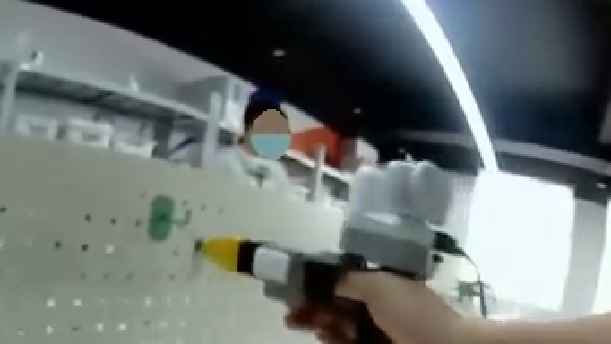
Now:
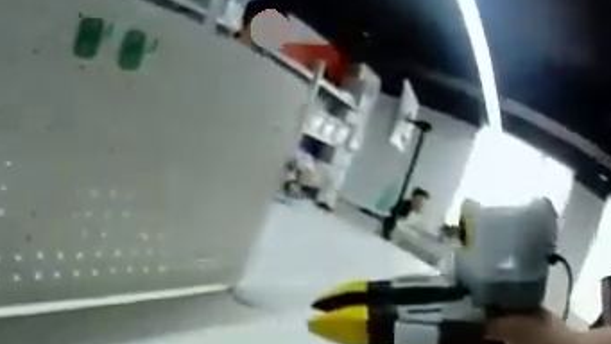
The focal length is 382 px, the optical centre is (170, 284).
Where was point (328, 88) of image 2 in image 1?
[331, 173]
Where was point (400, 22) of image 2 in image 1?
[387, 91]
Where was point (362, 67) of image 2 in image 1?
[358, 142]
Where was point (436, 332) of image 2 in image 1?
moved
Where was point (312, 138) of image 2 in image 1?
hidden
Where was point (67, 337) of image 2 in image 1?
out of view
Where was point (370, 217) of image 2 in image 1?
hidden
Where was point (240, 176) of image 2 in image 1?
hidden
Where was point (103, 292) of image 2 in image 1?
out of view
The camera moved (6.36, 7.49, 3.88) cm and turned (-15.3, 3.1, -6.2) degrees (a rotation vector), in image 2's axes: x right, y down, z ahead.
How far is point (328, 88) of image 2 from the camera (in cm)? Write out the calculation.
Same point in image 1: (331, 173)
Lens distortion: too large to triangulate
Estimated depth ≈ 342.1 cm
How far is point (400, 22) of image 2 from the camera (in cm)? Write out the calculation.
Same point in image 1: (387, 91)
Lens distortion: too large to triangulate
Estimated depth ≈ 262.4 cm
